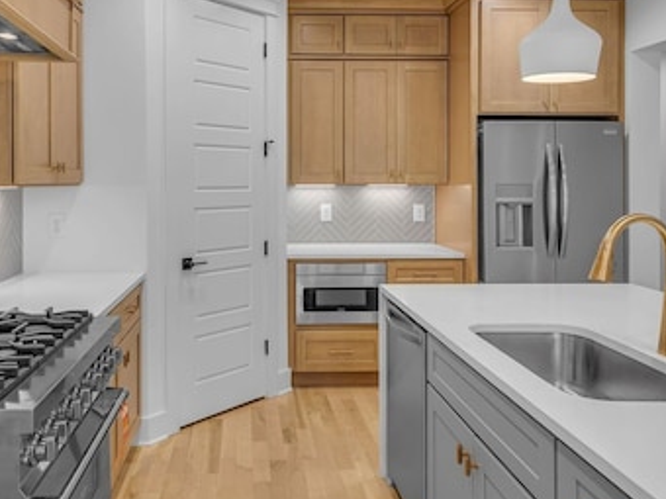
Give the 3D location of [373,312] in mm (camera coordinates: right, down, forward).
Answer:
(267, 430, 5504)

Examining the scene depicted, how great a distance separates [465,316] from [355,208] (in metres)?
3.44

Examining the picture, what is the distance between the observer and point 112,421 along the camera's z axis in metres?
2.26

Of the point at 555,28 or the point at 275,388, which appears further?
the point at 275,388

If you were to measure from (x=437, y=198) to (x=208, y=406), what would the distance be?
2.54 m

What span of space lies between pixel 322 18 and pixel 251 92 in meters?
1.16

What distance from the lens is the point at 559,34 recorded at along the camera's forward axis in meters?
2.74

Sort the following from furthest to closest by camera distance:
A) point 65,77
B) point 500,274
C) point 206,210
point 500,274
point 206,210
point 65,77

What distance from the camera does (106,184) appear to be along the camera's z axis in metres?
4.11

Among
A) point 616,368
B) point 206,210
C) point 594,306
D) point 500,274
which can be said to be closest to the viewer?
point 616,368

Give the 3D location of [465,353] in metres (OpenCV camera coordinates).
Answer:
(0.35, 0.28, 2.17)

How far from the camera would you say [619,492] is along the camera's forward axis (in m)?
1.29

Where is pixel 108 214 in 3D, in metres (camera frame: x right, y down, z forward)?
(-1.18, -0.19, 4.10)

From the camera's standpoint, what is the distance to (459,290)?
3.42 m

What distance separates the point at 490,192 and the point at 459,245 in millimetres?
504

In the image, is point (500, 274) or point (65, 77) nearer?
point (65, 77)

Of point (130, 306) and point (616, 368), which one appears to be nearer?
point (616, 368)

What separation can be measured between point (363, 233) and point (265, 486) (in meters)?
2.90

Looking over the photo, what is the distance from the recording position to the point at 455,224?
5.75m

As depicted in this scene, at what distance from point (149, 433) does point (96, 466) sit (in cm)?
187

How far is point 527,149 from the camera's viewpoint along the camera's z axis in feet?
17.5

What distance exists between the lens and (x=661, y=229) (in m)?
2.20

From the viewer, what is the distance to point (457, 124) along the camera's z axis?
223 inches
